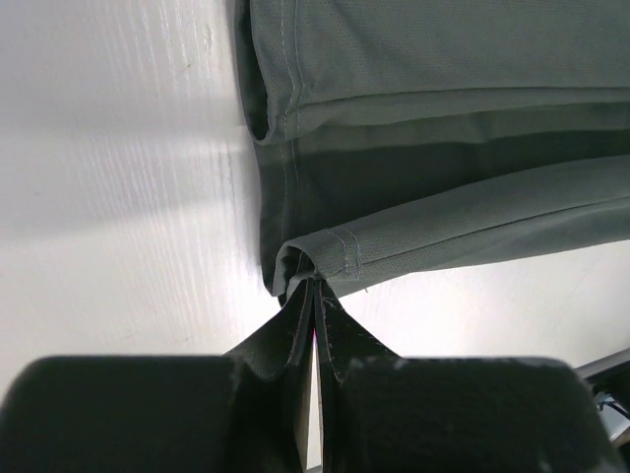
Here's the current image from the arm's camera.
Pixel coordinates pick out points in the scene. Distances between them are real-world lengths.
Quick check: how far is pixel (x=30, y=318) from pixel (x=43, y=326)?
Approximately 0.8cm.
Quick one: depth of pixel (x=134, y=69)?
Approximately 14.7cm.
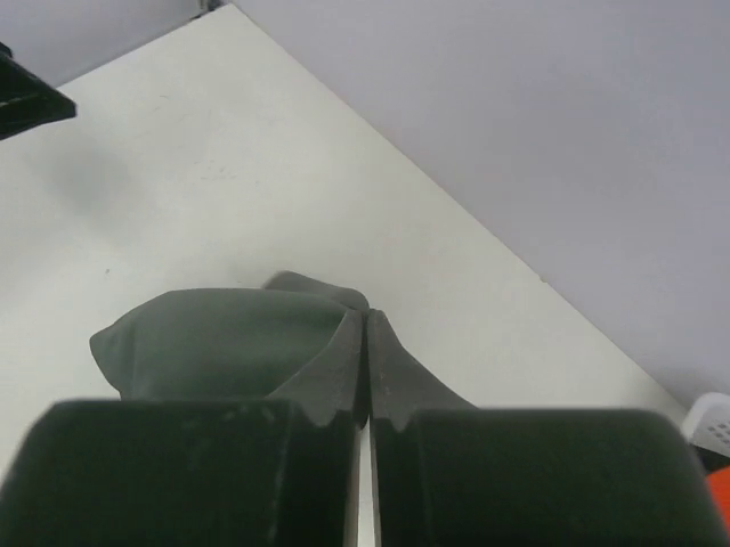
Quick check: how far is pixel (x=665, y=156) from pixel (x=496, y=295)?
Approximately 27.1cm.
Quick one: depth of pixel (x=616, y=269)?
Approximately 53.4cm.
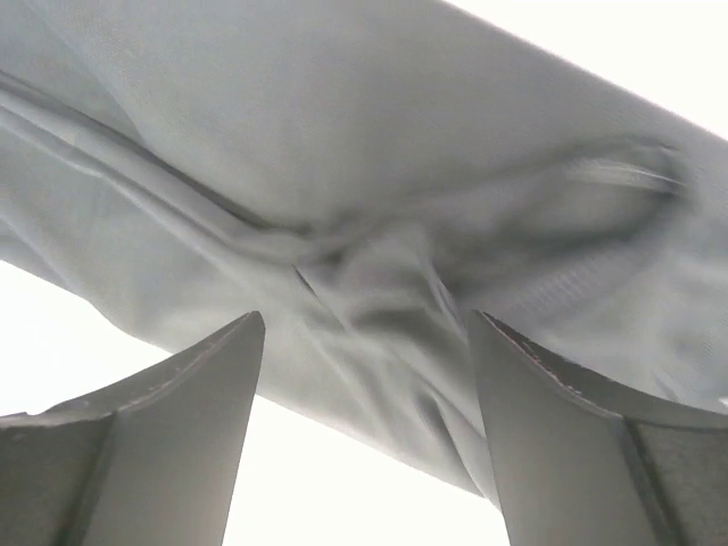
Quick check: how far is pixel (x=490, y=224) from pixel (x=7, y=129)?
Approximately 23.6cm.
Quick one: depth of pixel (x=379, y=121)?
Approximately 17.7cm.
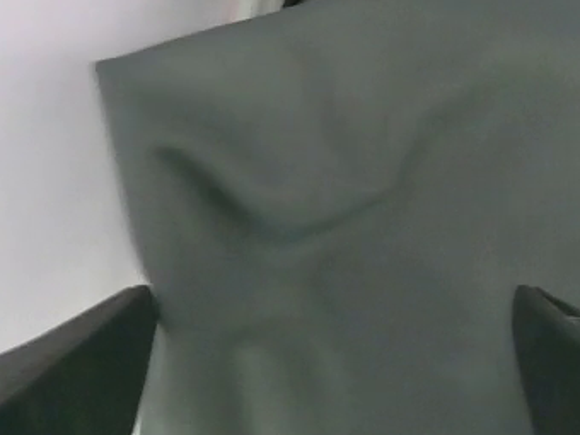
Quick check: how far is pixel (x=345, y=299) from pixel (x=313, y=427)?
Approximately 4.2cm.
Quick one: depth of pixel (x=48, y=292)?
Approximately 22.1cm.
